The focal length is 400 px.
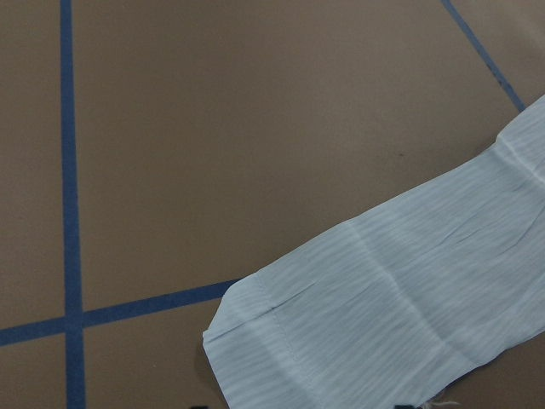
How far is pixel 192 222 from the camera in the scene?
10.88 inches

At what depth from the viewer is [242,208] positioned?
286mm

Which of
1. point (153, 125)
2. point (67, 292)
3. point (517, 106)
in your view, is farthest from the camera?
point (517, 106)

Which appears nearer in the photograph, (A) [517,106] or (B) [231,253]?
(B) [231,253]

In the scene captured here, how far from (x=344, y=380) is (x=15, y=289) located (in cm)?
20.7

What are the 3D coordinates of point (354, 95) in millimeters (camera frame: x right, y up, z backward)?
(73, 99, -354)

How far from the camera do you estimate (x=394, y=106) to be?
0.353 metres

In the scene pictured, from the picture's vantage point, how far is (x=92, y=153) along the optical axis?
0.962 feet

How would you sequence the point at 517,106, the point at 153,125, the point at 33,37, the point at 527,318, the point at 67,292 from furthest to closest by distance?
the point at 517,106 → the point at 33,37 → the point at 153,125 → the point at 527,318 → the point at 67,292

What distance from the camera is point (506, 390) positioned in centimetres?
24.7

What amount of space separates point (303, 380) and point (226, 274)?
0.081 metres

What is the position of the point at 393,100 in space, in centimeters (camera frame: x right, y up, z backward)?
(10.9, 9.6, -35.7)

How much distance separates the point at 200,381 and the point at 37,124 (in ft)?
0.736

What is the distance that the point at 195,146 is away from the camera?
0.308m

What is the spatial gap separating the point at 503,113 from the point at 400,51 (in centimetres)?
11.3

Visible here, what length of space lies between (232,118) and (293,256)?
0.128m

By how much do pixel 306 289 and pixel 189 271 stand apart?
7.8 centimetres

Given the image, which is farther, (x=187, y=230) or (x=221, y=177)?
(x=221, y=177)

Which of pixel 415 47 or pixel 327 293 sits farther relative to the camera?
pixel 415 47

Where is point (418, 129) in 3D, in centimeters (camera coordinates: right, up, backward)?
(12.6, 6.7, -34.4)

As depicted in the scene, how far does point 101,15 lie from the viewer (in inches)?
14.33

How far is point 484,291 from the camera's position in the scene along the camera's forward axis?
0.277m

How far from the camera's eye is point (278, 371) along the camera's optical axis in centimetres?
23.5
